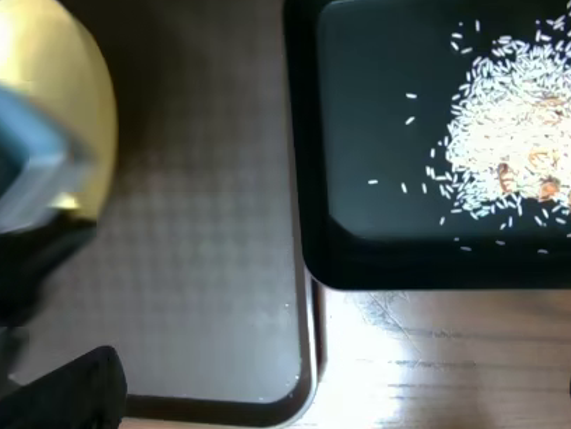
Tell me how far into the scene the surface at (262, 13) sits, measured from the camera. 29.7 cm.
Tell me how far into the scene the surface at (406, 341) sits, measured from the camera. 30.7 cm.
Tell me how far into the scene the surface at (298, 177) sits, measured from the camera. 28.8 cm.
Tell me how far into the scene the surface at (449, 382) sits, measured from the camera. 30.3 cm.
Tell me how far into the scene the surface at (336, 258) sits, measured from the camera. 30.5 cm.
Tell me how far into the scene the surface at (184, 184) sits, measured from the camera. 33.4 cm.
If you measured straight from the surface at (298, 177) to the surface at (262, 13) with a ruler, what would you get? 10.9 cm.
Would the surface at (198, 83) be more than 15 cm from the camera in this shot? Yes.
